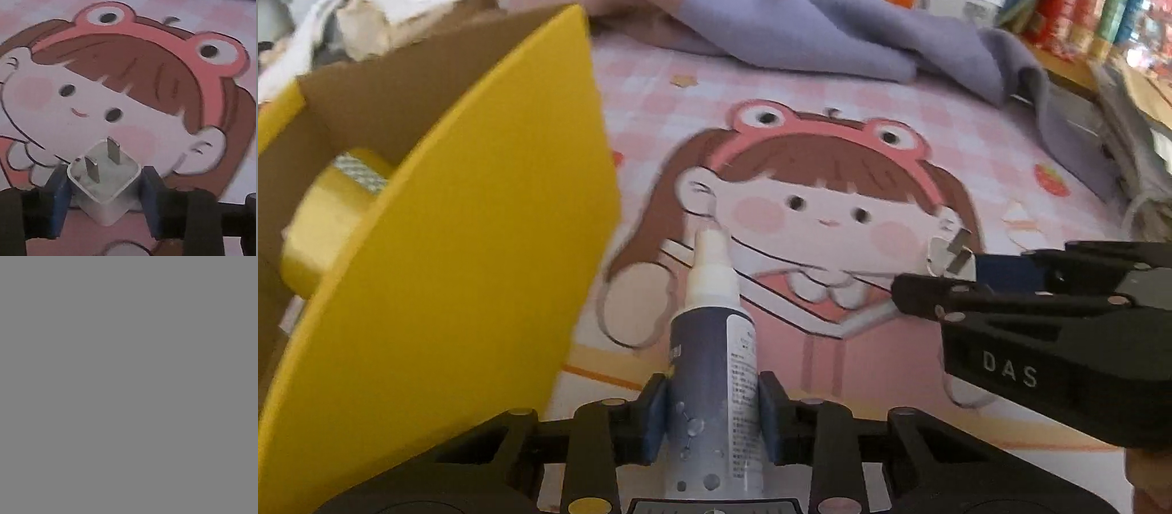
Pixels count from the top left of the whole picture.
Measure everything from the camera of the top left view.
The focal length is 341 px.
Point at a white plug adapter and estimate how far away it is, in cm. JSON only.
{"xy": [103, 186], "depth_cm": 12.5}
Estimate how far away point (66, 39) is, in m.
0.251
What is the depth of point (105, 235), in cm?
14.9
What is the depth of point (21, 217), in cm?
7.9
